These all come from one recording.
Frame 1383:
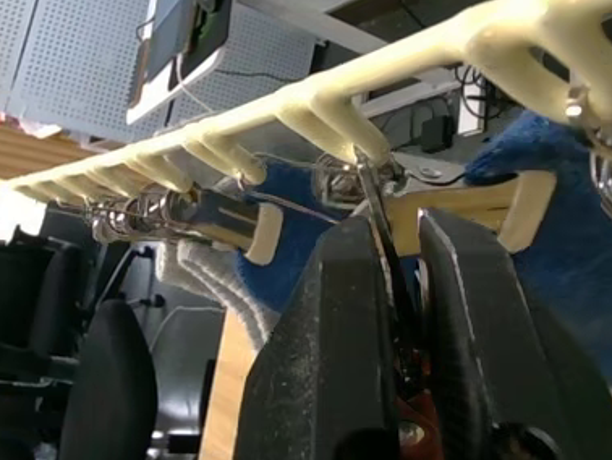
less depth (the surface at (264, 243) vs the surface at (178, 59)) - the surface at (264, 243)
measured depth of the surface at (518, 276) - 0.078 m
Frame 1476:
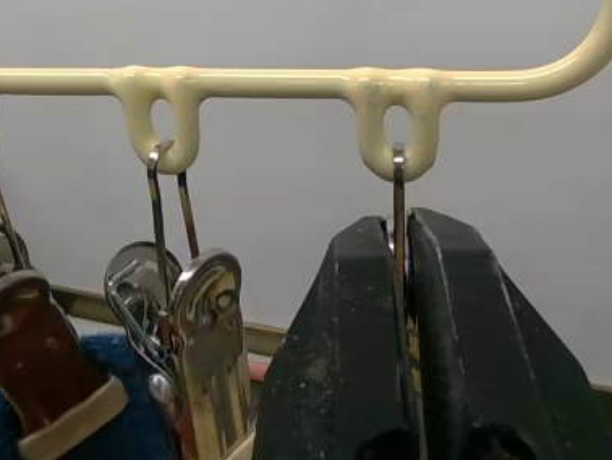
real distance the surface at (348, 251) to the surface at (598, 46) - 0.055 m
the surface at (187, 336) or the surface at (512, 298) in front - the surface at (512, 298)
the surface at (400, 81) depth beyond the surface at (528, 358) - 0.044 m
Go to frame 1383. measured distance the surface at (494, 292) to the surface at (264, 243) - 0.071 m
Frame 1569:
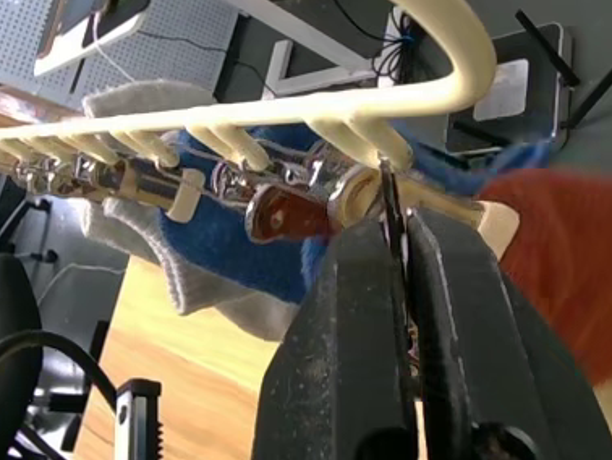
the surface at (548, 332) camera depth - 0.069 m
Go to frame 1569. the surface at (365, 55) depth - 1.411 m
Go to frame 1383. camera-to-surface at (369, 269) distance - 0.079 m
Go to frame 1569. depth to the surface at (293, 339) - 0.074 m
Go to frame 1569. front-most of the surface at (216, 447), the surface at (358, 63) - the surface at (216, 447)
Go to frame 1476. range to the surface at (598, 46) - 0.098 m
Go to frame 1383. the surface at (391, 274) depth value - 0.090 m
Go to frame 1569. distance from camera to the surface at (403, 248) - 0.088 m
